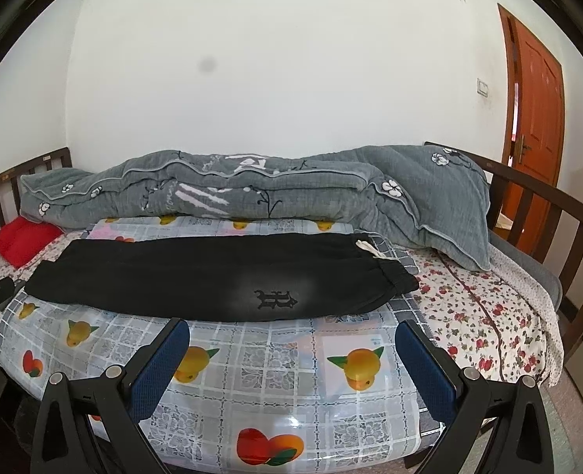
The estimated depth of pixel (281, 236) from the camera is 0.637 metres.
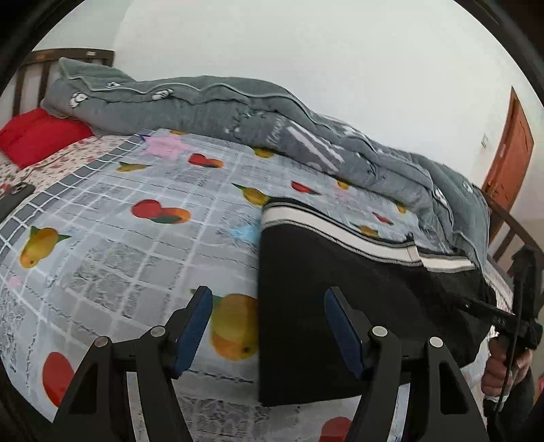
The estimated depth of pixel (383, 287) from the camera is 0.227 metres.
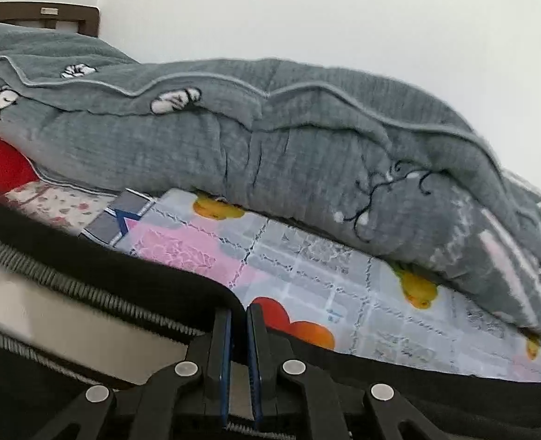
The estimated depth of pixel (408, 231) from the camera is 0.283 metres.
